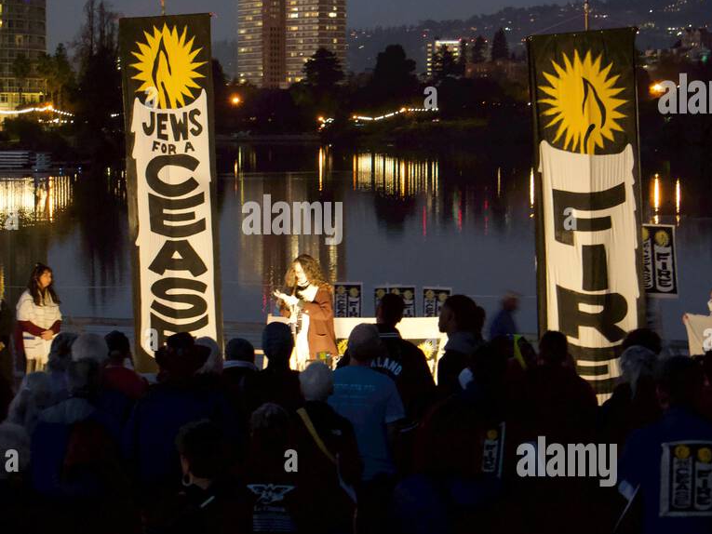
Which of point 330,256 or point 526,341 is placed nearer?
point 526,341

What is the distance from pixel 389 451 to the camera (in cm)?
634

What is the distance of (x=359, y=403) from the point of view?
6260 millimetres

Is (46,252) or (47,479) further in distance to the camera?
(46,252)

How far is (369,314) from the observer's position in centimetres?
2014

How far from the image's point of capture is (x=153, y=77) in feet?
38.1

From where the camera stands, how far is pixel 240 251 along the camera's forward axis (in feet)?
124

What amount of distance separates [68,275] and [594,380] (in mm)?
21238

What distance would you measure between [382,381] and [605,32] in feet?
19.3

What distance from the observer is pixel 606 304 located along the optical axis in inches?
447

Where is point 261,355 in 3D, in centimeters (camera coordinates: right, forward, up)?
(-113, 1605, -106)

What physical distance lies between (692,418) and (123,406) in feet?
9.58

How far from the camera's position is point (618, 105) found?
11.4 meters

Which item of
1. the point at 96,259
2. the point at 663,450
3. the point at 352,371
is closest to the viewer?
the point at 663,450

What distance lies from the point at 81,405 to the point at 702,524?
268 cm

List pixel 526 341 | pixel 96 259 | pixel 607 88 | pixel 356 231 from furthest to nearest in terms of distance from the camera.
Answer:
1. pixel 356 231
2. pixel 96 259
3. pixel 607 88
4. pixel 526 341

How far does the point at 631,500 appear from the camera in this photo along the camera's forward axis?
5.31 m

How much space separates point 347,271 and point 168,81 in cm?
2375

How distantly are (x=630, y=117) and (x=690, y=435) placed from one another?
6.55 metres

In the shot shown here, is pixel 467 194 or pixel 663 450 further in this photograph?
pixel 467 194

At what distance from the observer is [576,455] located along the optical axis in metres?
6.83

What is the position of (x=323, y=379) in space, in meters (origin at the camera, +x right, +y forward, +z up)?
(-0.14, 5.89, -0.49)

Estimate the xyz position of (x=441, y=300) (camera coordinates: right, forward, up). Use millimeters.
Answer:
(903, 14333, -349)
